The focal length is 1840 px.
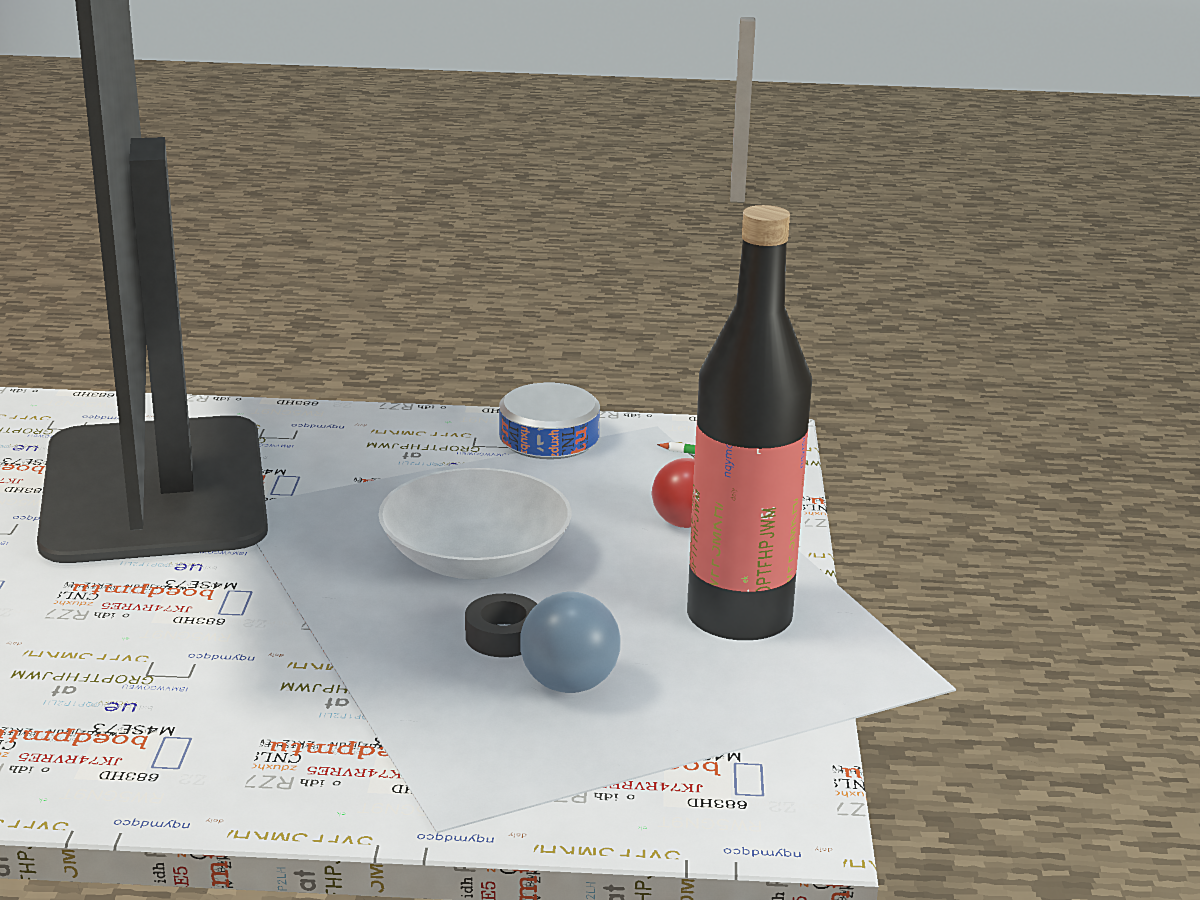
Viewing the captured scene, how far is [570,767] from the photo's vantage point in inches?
45.40

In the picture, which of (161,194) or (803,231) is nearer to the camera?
(161,194)

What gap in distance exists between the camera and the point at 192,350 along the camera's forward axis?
3818 millimetres

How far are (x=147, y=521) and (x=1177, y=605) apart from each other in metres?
2.054

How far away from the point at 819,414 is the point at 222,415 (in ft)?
7.063

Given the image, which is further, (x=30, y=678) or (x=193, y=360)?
(x=193, y=360)

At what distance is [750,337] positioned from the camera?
1.205 m

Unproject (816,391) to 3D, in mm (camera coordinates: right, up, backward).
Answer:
(435, 118, -3708)

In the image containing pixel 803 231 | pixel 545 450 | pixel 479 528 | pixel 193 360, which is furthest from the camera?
pixel 803 231

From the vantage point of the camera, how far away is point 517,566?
1.329 meters

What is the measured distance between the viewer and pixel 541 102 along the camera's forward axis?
551.7 cm

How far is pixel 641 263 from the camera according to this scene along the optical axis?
4.330m

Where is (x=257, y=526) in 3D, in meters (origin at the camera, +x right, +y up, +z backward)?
(-0.260, -0.058, -1.399)

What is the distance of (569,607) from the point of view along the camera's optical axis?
47.17 inches

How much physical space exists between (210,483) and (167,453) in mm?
48

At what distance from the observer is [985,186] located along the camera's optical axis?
16.083 ft

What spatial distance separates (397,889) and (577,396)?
577mm
